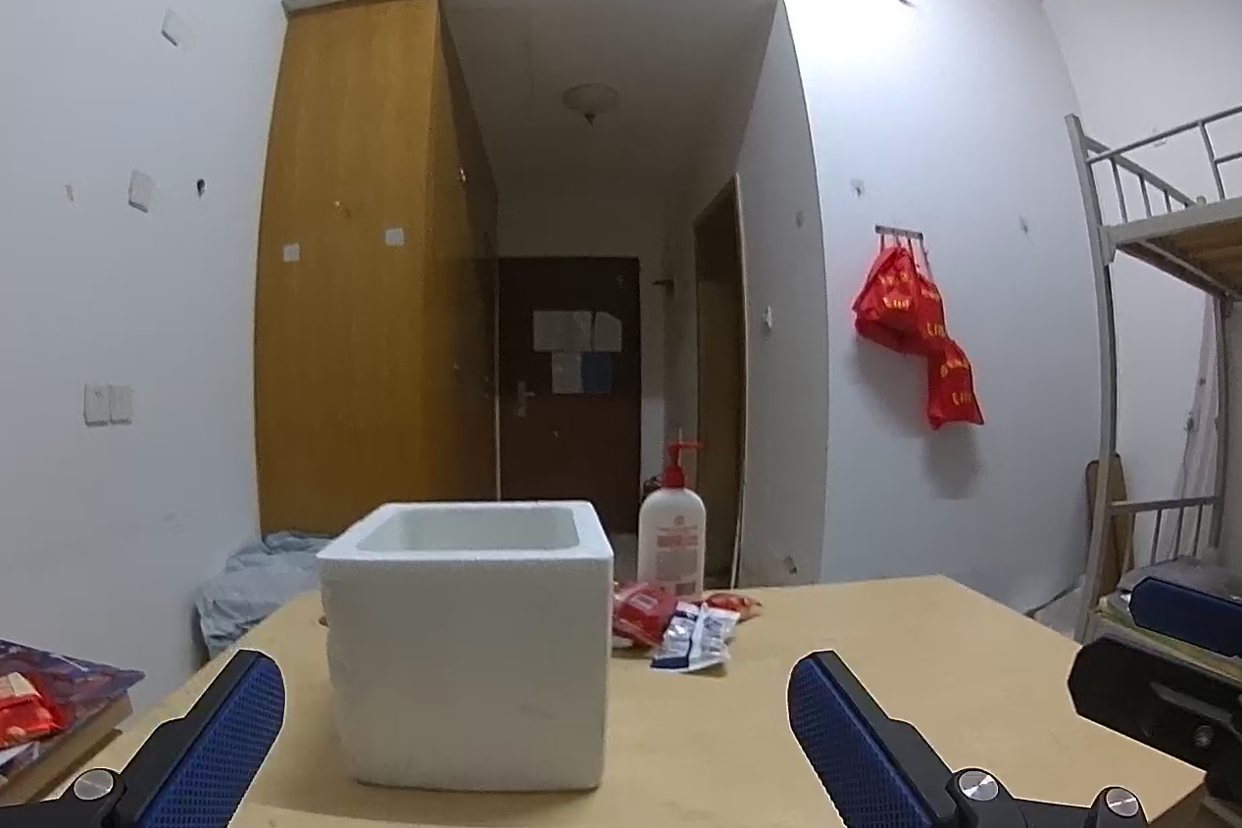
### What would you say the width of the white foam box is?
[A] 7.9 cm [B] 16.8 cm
[B] 16.8 cm

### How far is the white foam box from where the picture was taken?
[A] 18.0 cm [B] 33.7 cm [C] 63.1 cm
[B] 33.7 cm

